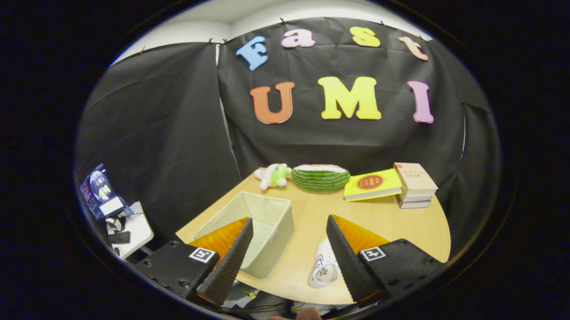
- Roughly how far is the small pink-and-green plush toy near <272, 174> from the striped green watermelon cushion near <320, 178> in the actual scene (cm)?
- 25.0 centimetres
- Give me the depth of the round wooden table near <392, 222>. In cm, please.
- 41.5 centimetres
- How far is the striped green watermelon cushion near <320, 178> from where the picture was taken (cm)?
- 64.5 centimetres
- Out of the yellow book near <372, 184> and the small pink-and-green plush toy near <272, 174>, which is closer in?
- The yellow book
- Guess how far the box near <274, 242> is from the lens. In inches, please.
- 12.9 inches
